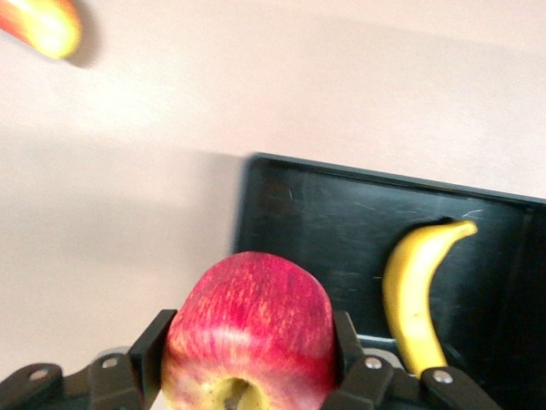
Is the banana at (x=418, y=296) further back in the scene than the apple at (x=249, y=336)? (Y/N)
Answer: Y
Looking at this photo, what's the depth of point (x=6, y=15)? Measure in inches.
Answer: 12.1 in
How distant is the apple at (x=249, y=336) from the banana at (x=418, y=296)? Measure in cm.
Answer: 29.0 cm
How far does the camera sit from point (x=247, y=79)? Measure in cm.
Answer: 35.9 cm
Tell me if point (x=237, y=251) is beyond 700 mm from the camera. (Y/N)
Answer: N
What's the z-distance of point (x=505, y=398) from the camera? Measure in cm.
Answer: 39.0 cm
